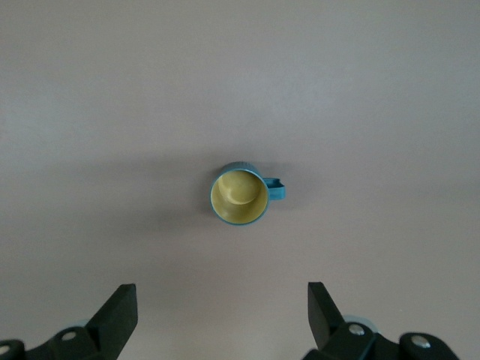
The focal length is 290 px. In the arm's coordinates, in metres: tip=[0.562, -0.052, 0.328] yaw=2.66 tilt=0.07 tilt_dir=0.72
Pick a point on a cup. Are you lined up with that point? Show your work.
Cup: pixel (240, 197)
Spot straight below the gripper: (238, 181)
Offset right in the picture ≈ 0.003 m
Offset up in the picture ≈ -0.029 m
Picture right, in the arm's axes = (cos(yaw), sin(yaw)) = (cos(2.66), sin(2.66)) = (-0.886, 0.463)
Picture up, in the arm's axes = (-sin(yaw), cos(yaw)) = (-0.463, -0.886)
Move = offset right × picture right + offset up × picture up = 0.003 × (-0.886, 0.463) + (-0.029) × (-0.463, -0.886) = (0.011, 0.027) m
Target = tip + move = (0.562, -0.052) + (0.011, 0.027) = (0.573, -0.025) m
Length of the move = √(0.011² + 0.027²) = 0.029 m
Lined up (within 0.02 m)? 0.029 ≥ 0.02, so no
